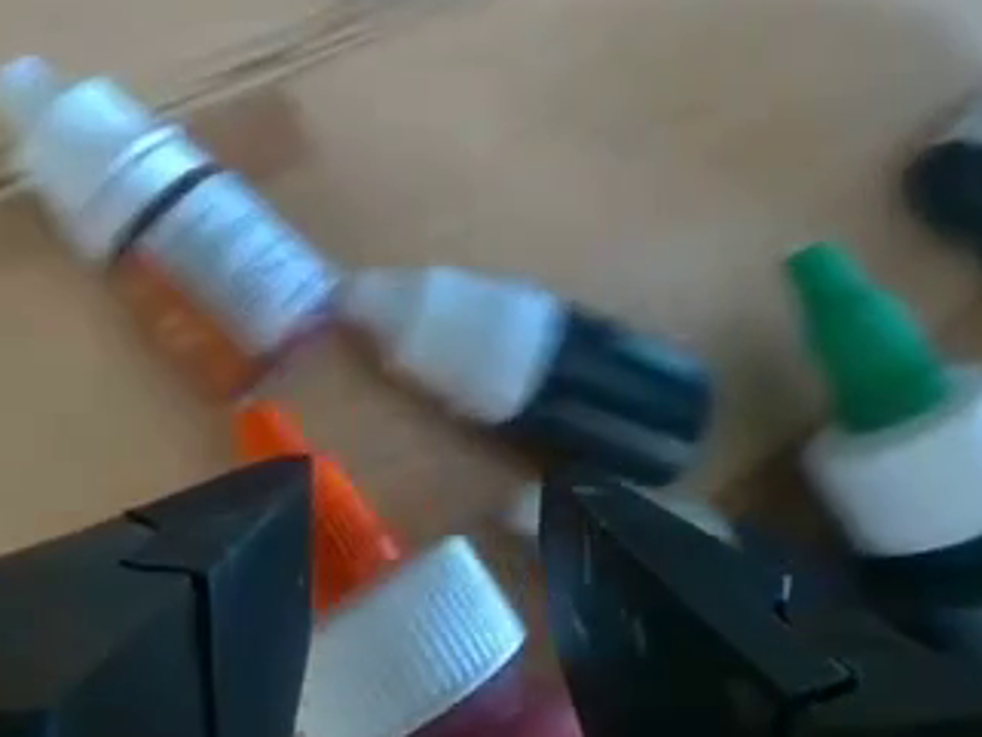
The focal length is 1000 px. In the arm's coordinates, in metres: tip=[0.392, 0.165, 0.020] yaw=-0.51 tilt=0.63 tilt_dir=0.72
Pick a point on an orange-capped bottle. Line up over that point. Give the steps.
Orange-capped bottle: pixel (405, 649)
Where the gripper would land: (382, 514)
Offset right in the image ≈ -0.004 m
Offset up in the image ≈ -0.016 m
Image right, in the arm's axes = (cos(yaw), sin(yaw)) = (cos(-0.51), sin(-0.51)) = (0.873, -0.488)
Image up, in the arm's axes = (-sin(yaw), cos(yaw)) = (0.488, 0.873)
Move = offset right × image right + offset up × image up = -0.004 × (0.873, -0.488) + (-0.016) × (0.488, 0.873) = (-0.011, -0.012) m
Target = tip + move = (0.392, 0.165) + (-0.011, -0.012) = (0.381, 0.153) m
Length of the move = √((-0.011)² + (-0.012)²) = 0.016 m
Lined up to begin with (within 0.02 m)? 0.016 < 0.02, so yes
